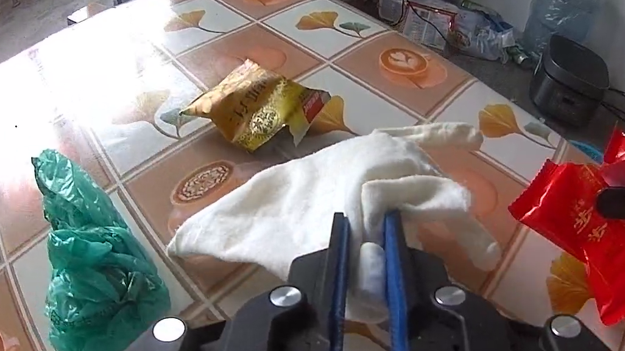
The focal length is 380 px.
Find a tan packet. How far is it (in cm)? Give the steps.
Pixel: (253, 103)
Opposite edges: (235, 143), (272, 72)
Apparent size = √((272 - 235)² + (143 - 72)²) = 80 px
True size ≈ 5.2 cm
Depth = focal length · true size / apparent size = 380 · 5.2 / 80 = 24.7 cm
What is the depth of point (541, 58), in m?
1.087
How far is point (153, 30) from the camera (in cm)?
32.8
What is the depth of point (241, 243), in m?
0.134
